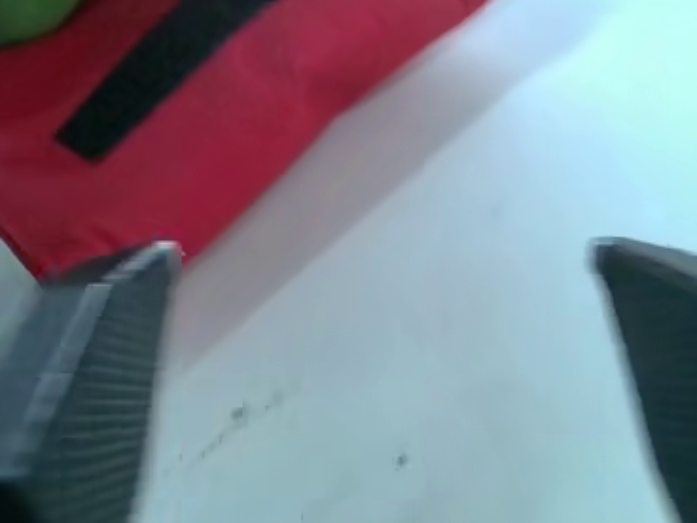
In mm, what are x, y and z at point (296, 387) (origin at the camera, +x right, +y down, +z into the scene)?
(-12, 29, 171)

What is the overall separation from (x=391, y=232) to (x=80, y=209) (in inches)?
3.21

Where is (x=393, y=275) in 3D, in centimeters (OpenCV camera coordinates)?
(1.1, 0.3, 19.3)

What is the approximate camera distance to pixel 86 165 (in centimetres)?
18.1

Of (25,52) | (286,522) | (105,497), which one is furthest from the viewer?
(25,52)

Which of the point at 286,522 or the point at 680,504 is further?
the point at 286,522

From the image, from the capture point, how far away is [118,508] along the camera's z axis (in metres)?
0.074

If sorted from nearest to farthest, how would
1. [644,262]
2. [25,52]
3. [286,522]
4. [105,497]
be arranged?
[105,497], [644,262], [286,522], [25,52]

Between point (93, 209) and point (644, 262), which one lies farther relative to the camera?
point (93, 209)

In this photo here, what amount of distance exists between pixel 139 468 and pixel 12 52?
166 mm

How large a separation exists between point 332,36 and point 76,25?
0.074m

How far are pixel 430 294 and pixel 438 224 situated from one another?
25mm

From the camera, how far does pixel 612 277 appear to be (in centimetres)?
10.4

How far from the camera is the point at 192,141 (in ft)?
0.608

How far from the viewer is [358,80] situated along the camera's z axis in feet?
0.703

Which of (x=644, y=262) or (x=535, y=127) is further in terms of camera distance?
(x=535, y=127)

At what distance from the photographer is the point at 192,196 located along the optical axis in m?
0.184

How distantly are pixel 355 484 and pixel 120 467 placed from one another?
3.39 inches

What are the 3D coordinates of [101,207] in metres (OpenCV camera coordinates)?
(-0.060, -0.013, 0.175)

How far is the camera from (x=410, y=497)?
0.150 meters

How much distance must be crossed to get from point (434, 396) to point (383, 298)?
32mm

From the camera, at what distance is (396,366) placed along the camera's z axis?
0.173m

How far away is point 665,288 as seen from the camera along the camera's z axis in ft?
0.282
